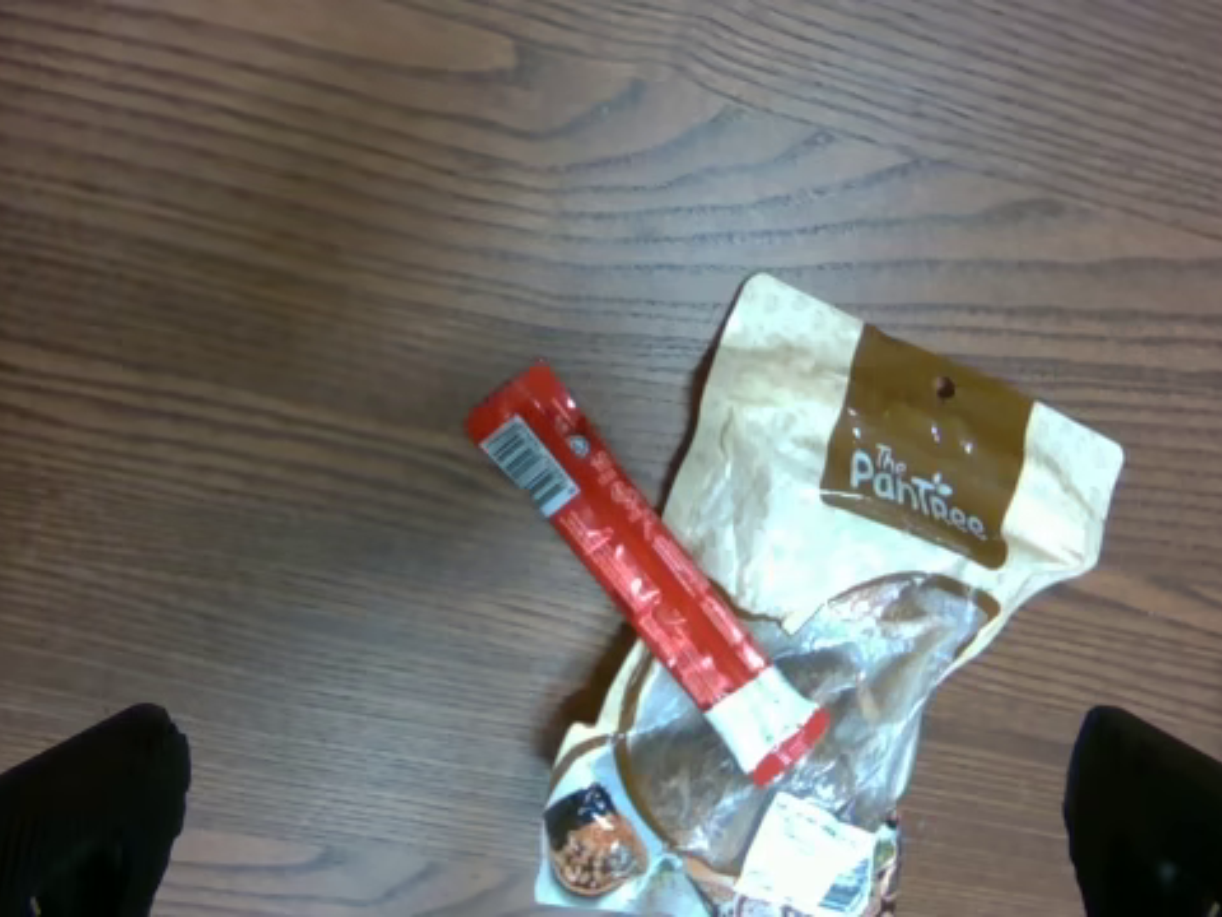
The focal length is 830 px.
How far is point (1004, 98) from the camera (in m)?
0.268
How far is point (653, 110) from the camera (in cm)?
25.7
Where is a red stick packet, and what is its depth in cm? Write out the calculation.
Pixel: (528, 429)
Edges: (499, 389), (795, 759)
Size in pixels = √((795 - 499)² + (759 - 389)²) = 474 px
Actual size ≈ 15.9 cm
Depth = focal length · actual size / size in pixels = 830 · 15.9 / 474 = 27.8 cm
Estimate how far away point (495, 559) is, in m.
0.286
